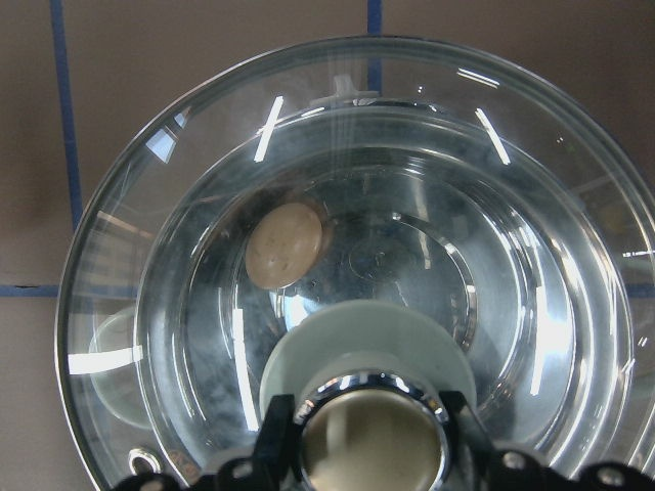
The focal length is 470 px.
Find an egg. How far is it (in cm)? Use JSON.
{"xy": [282, 248], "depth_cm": 27.3}
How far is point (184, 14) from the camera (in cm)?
34.8
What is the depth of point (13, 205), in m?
0.39
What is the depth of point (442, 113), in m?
0.21
